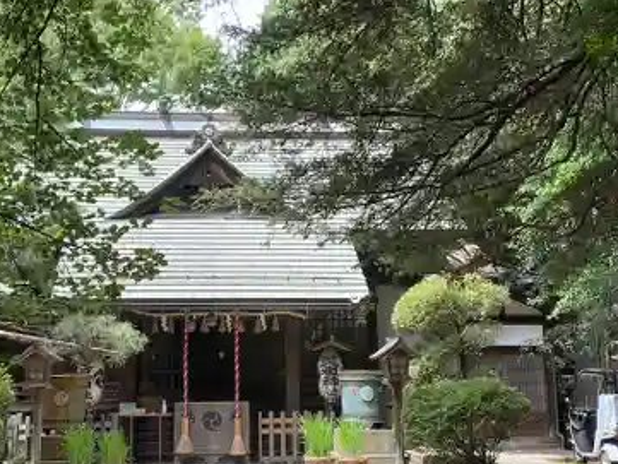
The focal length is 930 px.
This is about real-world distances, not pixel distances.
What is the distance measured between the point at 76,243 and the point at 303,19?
8.21 feet

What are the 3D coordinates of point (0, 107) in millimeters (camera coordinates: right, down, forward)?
(-2225, -902, 6572)

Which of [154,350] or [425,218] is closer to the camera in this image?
[425,218]

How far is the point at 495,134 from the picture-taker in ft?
24.6

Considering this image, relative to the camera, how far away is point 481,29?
7.36m

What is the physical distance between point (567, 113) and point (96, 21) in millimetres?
3801

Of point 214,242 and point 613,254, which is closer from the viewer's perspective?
point 613,254

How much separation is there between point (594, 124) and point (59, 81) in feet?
14.0

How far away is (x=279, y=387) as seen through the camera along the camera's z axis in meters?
19.1

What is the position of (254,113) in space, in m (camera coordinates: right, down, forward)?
(-0.45, -0.98, 7.63)

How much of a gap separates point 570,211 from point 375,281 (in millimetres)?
11149

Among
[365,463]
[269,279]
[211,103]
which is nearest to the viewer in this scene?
[211,103]

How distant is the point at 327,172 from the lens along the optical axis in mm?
7899

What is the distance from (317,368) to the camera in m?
17.3

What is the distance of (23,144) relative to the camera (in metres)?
6.87

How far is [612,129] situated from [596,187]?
47 cm

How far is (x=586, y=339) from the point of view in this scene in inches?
709

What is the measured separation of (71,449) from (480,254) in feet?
19.1

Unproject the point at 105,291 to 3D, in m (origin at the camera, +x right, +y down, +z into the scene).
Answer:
(-1.61, 0.47, 7.26)

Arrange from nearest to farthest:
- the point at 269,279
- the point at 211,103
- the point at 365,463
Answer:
the point at 211,103 < the point at 365,463 < the point at 269,279

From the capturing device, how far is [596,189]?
7.41m

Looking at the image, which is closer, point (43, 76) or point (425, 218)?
point (43, 76)

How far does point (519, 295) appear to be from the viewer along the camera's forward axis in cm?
1972
